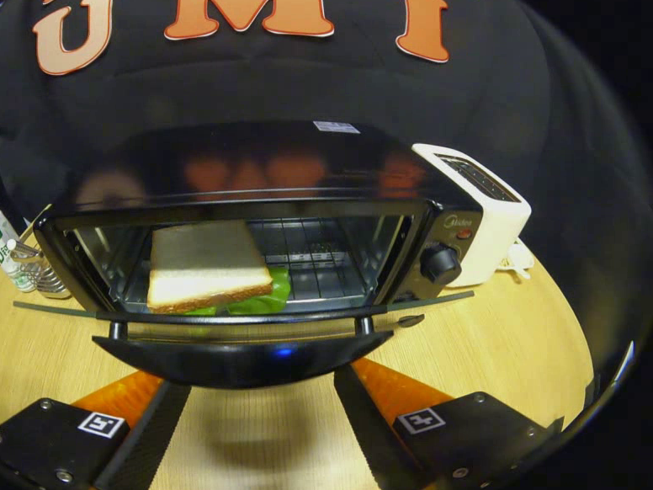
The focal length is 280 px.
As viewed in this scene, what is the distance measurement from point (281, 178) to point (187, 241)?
0.13 metres

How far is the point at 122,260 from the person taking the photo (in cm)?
20.9

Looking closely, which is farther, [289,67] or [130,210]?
[289,67]

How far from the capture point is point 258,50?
1.342ft

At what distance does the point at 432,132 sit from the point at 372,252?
0.55 meters

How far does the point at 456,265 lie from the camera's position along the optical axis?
19.7cm

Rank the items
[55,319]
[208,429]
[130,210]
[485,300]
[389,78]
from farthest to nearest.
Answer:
[389,78] → [485,300] → [55,319] → [208,429] → [130,210]

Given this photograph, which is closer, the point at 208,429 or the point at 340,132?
the point at 208,429

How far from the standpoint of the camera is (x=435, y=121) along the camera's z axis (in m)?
0.60

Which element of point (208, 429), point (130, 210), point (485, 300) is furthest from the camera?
point (485, 300)

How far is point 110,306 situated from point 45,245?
0.310 feet

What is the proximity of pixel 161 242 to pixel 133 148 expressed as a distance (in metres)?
0.11

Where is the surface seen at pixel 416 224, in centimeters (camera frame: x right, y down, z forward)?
(6.3, -1.6, 18.5)

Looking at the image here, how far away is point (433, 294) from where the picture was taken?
25.7 centimetres

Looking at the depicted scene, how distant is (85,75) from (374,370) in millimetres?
767

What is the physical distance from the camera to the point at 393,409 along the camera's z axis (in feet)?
0.29

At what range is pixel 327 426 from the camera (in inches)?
8.14

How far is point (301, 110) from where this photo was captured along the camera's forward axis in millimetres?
525

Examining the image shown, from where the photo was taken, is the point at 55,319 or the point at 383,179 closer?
the point at 383,179

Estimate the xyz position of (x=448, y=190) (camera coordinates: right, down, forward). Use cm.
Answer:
(9.6, -4.6, 19.3)

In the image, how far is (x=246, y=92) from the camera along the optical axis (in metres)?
0.47

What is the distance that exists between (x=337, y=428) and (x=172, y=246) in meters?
0.25

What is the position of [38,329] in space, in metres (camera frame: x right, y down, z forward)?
(-0.364, 0.133, 0.192)
